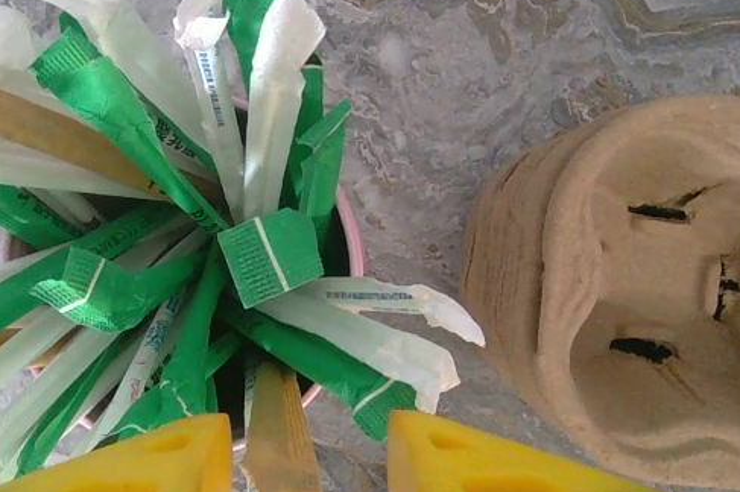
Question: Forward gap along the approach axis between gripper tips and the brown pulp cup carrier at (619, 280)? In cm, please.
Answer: 10.3

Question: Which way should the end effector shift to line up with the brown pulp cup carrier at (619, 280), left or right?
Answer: right

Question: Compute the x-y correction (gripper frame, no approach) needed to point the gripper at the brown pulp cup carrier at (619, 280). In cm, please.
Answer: 10.5 right, then 3.2 down

